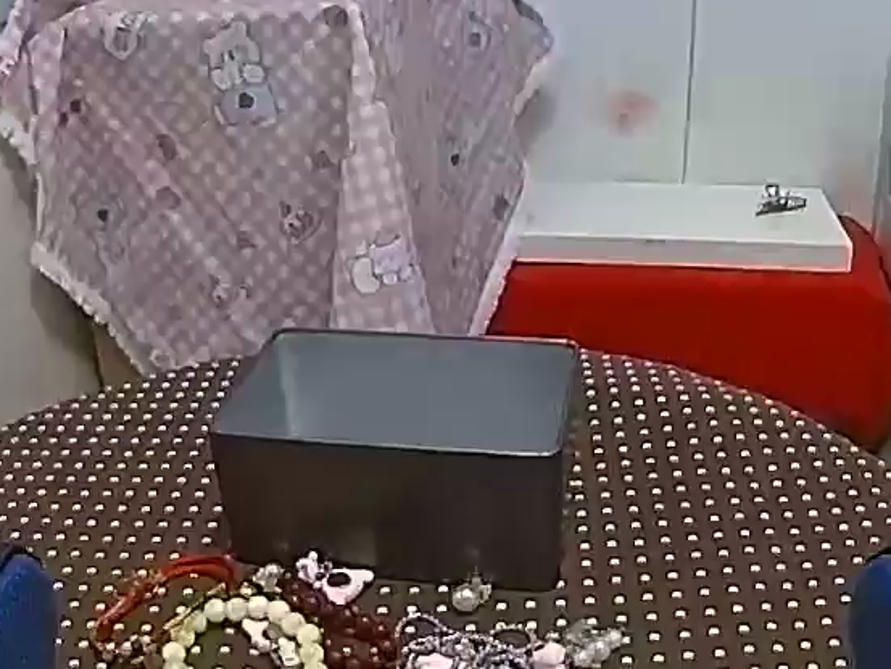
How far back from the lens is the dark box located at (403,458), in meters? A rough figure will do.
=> 0.38 meters
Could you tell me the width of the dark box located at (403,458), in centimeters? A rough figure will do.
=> 14 centimeters
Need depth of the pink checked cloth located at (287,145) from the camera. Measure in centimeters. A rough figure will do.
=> 115 centimeters
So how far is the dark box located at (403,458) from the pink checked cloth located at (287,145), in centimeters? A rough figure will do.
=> 82 centimeters
